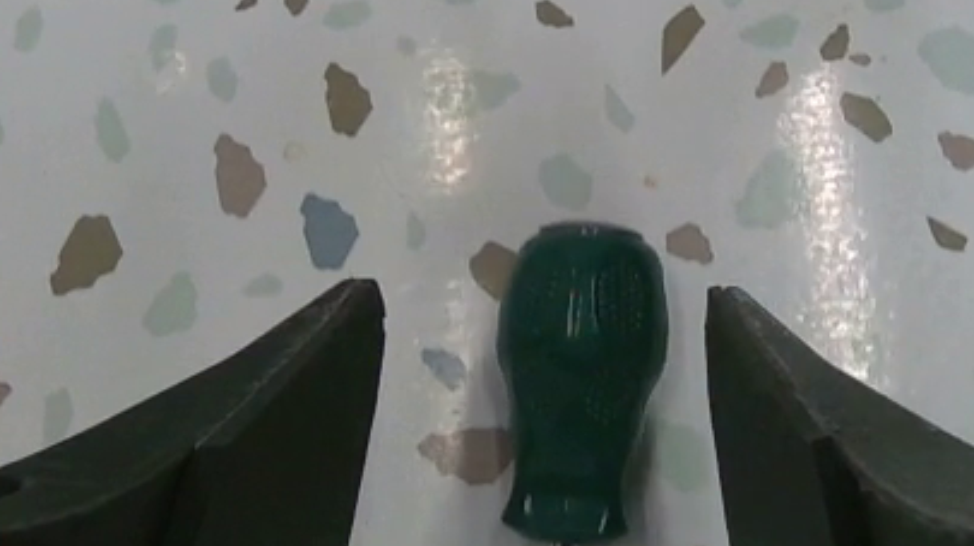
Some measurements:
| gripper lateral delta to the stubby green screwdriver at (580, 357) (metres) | 0.006 right |
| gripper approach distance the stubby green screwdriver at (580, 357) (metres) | 0.008 |
